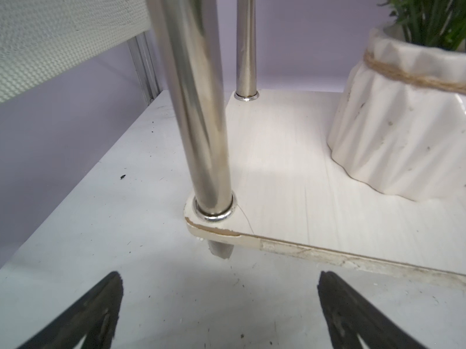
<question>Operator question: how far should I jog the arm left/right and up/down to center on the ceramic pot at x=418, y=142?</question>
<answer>Right: 107 millimetres and up: 53 millimetres</answer>
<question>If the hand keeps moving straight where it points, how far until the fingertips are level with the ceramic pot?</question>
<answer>42 millimetres</answer>
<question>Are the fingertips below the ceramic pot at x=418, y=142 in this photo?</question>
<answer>Yes</answer>
